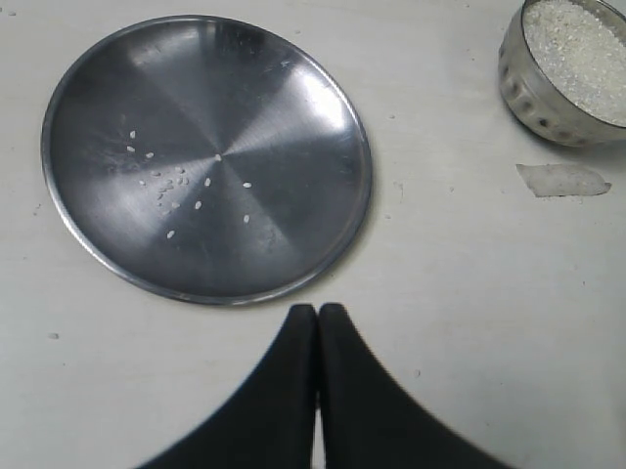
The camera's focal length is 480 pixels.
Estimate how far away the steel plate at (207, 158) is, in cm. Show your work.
Actual size ≈ 19.8 cm
Edges: (43, 160), (371, 160)
Apparent size = 371 - 43 = 328 px
Depth = focal length · actual size / apparent size = 480 · 19.8 / 328 = 29.0 cm
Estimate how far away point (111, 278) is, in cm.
26.3
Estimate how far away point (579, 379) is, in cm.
32.3
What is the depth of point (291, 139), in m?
0.328
